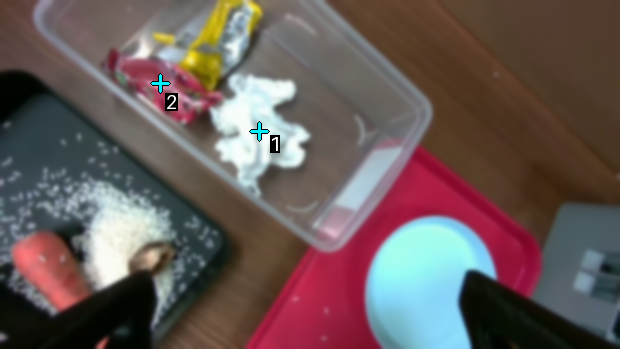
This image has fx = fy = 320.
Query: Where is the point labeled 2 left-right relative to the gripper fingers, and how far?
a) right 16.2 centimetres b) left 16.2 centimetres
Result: b
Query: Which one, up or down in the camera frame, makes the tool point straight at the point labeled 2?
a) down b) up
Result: b
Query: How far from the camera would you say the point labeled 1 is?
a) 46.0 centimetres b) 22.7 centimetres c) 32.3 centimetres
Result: c
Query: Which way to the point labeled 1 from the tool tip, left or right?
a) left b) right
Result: a
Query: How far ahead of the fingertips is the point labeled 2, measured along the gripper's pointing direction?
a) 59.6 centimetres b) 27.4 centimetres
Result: b
